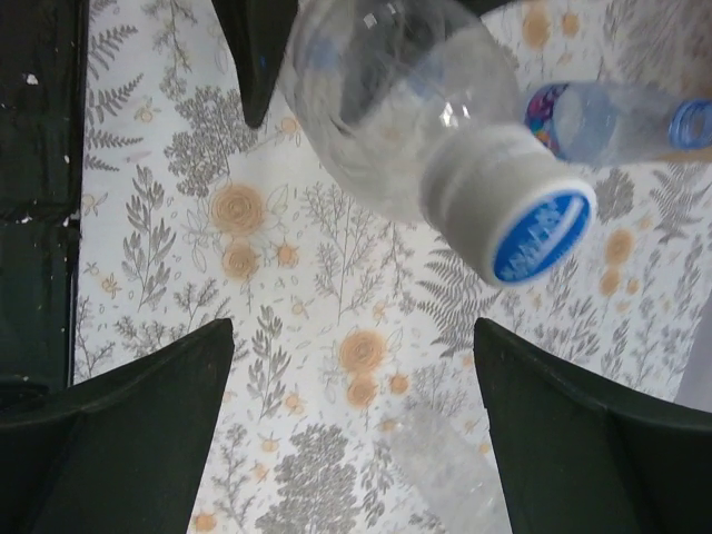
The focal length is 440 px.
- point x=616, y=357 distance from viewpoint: 0.527m.
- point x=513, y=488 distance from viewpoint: 0.111m.
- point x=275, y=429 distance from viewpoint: 0.401m.
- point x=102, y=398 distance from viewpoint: 0.080m.
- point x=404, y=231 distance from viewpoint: 0.395m.
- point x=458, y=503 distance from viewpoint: 0.343m.
